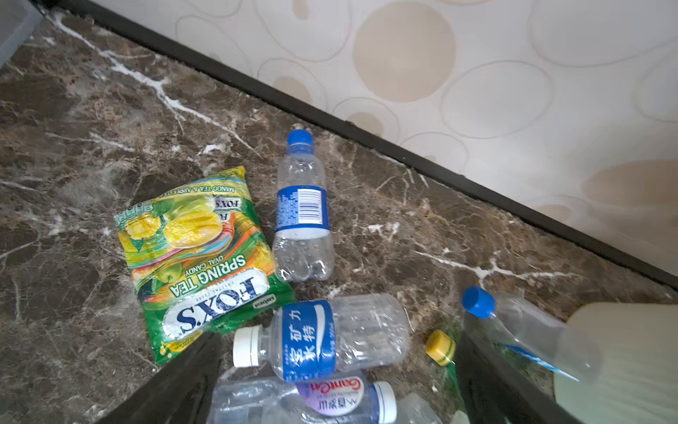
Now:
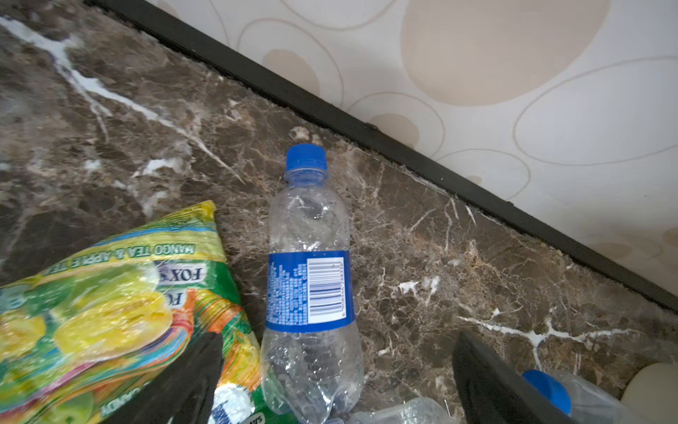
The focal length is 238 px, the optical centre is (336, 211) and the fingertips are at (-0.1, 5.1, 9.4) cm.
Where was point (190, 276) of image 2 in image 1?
[232, 204]
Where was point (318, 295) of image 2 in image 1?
[304, 208]
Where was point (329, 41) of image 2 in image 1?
[313, 69]
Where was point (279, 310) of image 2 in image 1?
[282, 219]
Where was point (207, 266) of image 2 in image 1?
[241, 200]
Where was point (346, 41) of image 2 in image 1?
[323, 68]
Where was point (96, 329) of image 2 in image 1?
[183, 229]
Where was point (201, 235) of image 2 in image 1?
[237, 183]
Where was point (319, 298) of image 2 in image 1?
[305, 210]
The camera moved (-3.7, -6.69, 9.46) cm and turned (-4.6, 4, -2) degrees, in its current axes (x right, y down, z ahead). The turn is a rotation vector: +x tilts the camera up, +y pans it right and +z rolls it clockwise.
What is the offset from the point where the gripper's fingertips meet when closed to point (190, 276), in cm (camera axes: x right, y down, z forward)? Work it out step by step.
Same point in image 1: (232, 204)
Lens distortion: small
With the camera's turn undone = (232, 204) rotated by (4.6, -4, 2) degrees = (211, 180)
Parallax in y = 180 − 276 = -96 px
Pixels from centre = 180 − 211 = -31 px
Depth = (focal length × move down − pixels from centre × move ahead) / parallax = (238 × (-6.69) − (-31) × 9.46) / (-96) = (-1592.22 − (-293.26)) / (-96) = -1298.96 / (-96) = 13.5 cm
Right of the camera ≈ -8.3 cm
Down from the camera ≈ 3.5 cm
From the fingertips = (right, down, depth) − fingertips = (-8.3, 3.5, 13.5) − (-0.1, 5.1, 9.4) = (-8.2, -1.6, 4.1) cm
Between the fingers? no
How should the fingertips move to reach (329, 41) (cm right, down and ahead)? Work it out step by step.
Same point in image 1: (313, 69)
Lens distortion: small
With the camera's turn undone = (313, 69) rotated by (4.6, -4, 2) degrees = (300, 39)
Parallax in x = 300 − 329 = -29 px
Pixels from centre = 300 − 336 = -36 px
Depth = (focal length × move right − pixels from centre × move ahead) / parallax = (238 × (-3.7) − (-36) × 9.46) / (-29) = (-880.6 − (-340.56)) / (-29) = -540.04 / (-29) = 18.6 cm
Right of the camera ≈ -0.5 cm
Down from the camera ≈ -12.5 cm
From the fingertips = (right, down, depth) − fingertips = (-0.5, -12.5, 18.6) − (-0.1, 5.1, 9.4) = (-0.4, -17.6, 9.2) cm
Between the fingers? no
